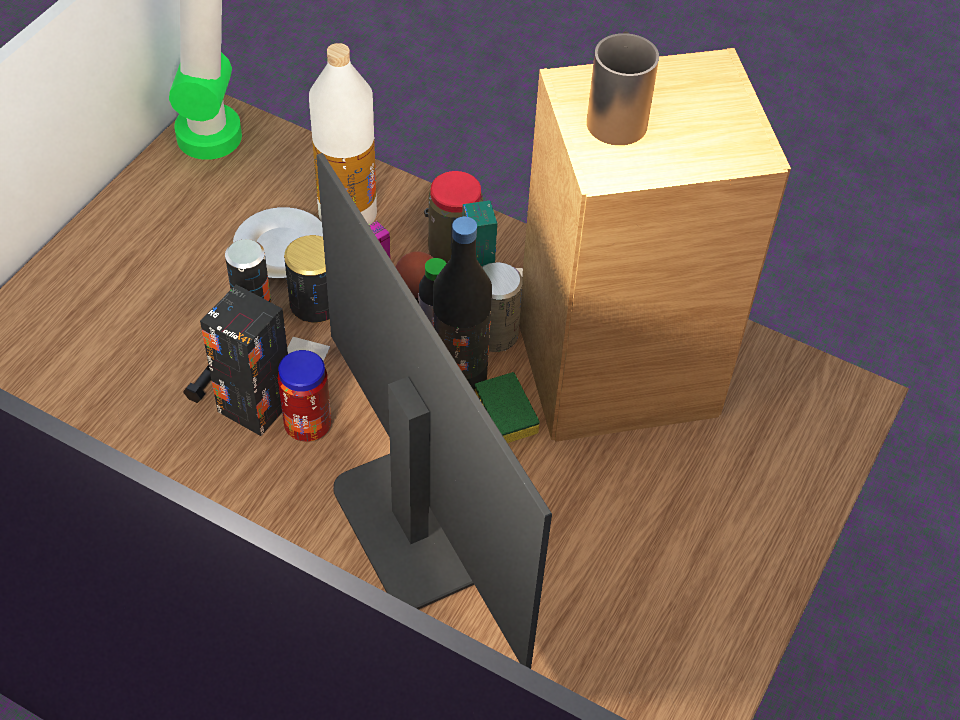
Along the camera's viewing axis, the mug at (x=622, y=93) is 5.0 feet out.
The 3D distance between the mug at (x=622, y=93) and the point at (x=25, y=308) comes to 3.1 feet.
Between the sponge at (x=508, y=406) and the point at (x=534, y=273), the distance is 0.6 feet.
